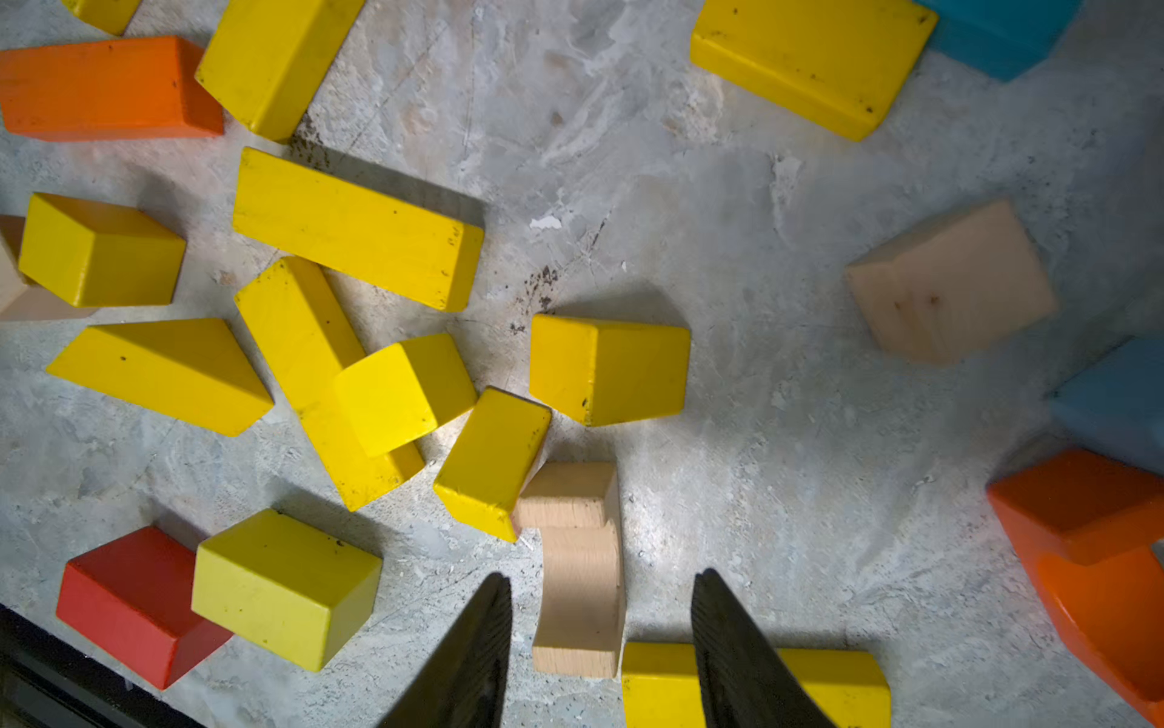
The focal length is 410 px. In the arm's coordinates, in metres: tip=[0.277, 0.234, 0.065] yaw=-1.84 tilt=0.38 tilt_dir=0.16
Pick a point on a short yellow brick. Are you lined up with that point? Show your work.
Short yellow brick: at (482, 476)
Where the gripper would land: (610, 514)
Error right in the picture ≈ -0.045 m
Error up in the picture ≈ 0.007 m
Picture right, in the arm's axes = (cos(yaw), sin(yaw)) = (cos(-1.84), sin(-1.84)) = (-0.266, -0.964)
Picture up, in the arm's axes = (-sin(yaw), cos(yaw)) = (0.964, -0.266)
Move = error right · picture right + error up · picture up = -0.045 · (-0.266, -0.964) + 0.007 · (0.964, -0.266) = (0.019, 0.042) m
Goal = tip + move = (0.277, 0.234) + (0.019, 0.042) = (0.296, 0.276) m
Distance to move = √(0.019² + 0.042²) = 0.046 m
Lined up (within 0.02 m)? 0.046 ≥ 0.02, so no
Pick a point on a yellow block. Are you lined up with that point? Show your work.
Yellow block: at (398, 246)
Where the gripper would land: (610, 514)
Error right in the picture ≈ -0.076 m
Error up in the picture ≈ 0.081 m
Picture right, in the arm's axes = (cos(yaw), sin(yaw)) = (cos(-1.84), sin(-1.84)) = (-0.266, -0.964)
Picture up, in the arm's axes = (-sin(yaw), cos(yaw)) = (0.964, -0.266)
Move = error right · picture right + error up · picture up = -0.076 · (-0.266, -0.964) + 0.081 · (0.964, -0.266) = (0.098, 0.052) m
Goal = tip + move = (0.277, 0.234) + (0.098, 0.052) = (0.375, 0.286) m
Distance to move = √(0.098² + 0.052²) = 0.111 m
Lined up (within 0.02 m)? 0.111 ≥ 0.02, so no
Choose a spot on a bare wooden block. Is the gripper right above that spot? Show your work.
Bare wooden block: at (952, 286)
Where the gripper would land: (610, 514)
Error right in the picture ≈ 0.087 m
Error up in the picture ≈ 0.067 m
Picture right, in the arm's axes = (cos(yaw), sin(yaw)) = (cos(-1.84), sin(-1.84)) = (-0.266, -0.964)
Picture up, in the arm's axes = (-sin(yaw), cos(yaw)) = (0.964, -0.266)
Move = error right · picture right + error up · picture up = 0.087 · (-0.266, -0.964) + 0.067 · (0.964, -0.266) = (0.041, -0.102) m
Goal = tip + move = (0.277, 0.234) + (0.041, -0.102) = (0.318, 0.132) m
Distance to move = √(0.041² + (-0.102)²) = 0.110 m
Lined up (within 0.02 m)? 0.110 ≥ 0.02, so no
